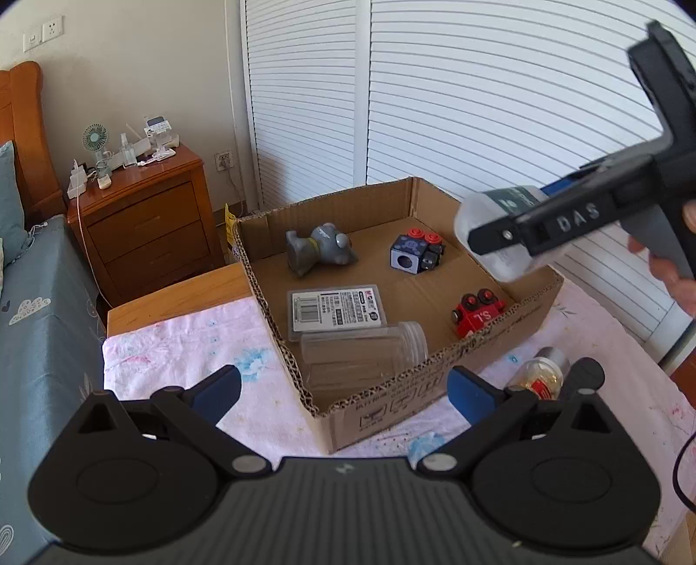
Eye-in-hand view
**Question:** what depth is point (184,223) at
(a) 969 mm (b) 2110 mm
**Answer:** (a) 969 mm

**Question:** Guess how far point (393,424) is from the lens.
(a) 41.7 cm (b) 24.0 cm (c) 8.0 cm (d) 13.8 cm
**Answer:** (b) 24.0 cm

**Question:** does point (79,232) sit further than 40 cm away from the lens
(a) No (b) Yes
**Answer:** (b) Yes

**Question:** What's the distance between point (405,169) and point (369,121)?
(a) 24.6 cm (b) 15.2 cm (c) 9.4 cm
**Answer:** (b) 15.2 cm

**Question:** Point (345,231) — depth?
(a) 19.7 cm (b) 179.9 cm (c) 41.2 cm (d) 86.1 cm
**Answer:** (c) 41.2 cm

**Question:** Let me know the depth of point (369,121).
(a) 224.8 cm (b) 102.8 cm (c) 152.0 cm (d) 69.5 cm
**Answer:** (d) 69.5 cm

